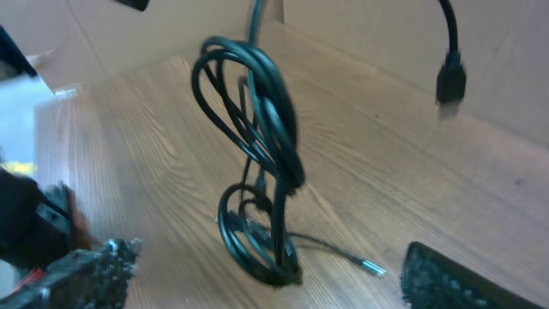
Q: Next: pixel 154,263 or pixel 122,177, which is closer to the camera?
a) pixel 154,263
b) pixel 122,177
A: a) pixel 154,263
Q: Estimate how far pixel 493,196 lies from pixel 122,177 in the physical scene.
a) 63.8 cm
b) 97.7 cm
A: a) 63.8 cm
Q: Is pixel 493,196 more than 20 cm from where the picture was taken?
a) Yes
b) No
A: a) Yes
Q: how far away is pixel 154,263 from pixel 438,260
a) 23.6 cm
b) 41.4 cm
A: b) 41.4 cm
